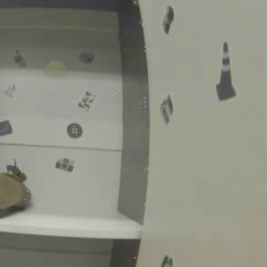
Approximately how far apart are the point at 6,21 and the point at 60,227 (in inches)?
24.57

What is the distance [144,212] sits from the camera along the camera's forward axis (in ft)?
1.51

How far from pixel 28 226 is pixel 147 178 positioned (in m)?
0.22

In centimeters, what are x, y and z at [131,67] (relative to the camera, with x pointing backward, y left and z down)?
(-64.5, -0.3, -16.6)

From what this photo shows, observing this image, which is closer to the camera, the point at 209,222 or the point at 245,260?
the point at 245,260

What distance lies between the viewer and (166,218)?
1.266ft

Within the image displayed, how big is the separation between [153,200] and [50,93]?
0.41 m

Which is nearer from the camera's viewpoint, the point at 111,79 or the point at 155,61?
the point at 155,61

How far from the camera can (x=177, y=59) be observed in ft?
1.25

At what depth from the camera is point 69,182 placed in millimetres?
673

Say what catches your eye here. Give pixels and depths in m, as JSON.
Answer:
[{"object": "shelf", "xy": [54, 223], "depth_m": 0.460}]

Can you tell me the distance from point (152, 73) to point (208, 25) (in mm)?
189

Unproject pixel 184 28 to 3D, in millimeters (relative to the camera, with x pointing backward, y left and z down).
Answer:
(-350, -77, -149)

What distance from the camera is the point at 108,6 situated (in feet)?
2.40

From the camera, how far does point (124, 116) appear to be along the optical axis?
2.332ft

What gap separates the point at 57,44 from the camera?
72.0 cm

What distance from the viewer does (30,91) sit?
68.0 cm

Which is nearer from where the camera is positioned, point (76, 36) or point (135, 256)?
point (135, 256)
